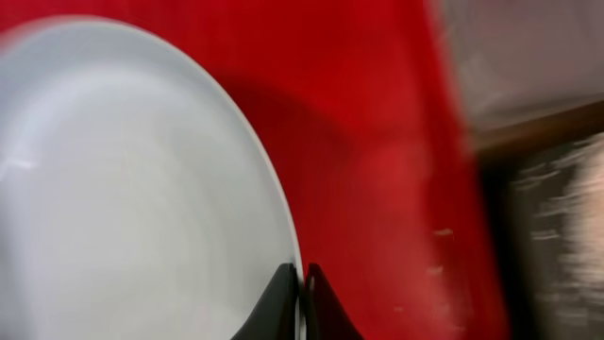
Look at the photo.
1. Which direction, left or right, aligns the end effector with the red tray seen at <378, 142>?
Right
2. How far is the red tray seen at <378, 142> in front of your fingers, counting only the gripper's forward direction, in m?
Approx. 0.106 m
